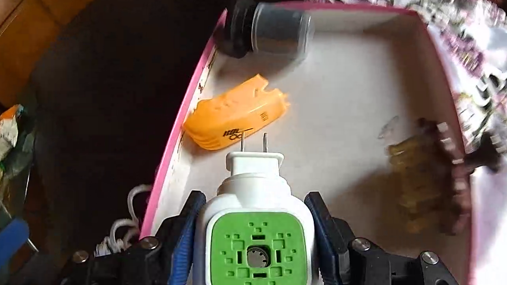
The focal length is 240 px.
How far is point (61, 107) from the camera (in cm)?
27.8
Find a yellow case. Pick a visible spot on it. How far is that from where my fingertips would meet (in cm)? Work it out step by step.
Where the fingertips would meet: at (256, 199), depth: about 12.9 cm
Yellow case: at (217, 123), depth: about 15.7 cm
Forward = object depth - fingertip depth = 15.7 - 12.9 = 2.8 cm
Right of the fingertips: about -2.5 cm
Down from the fingertips: about -4.3 cm
Straight-line distance = sqrt(forward^2 + right^2 + down^2) = sqrt(2.8^2 + (-2.5)^2 + (-4.3)^2) = 5.7 cm
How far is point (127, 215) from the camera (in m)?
0.171
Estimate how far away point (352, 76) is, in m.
0.178
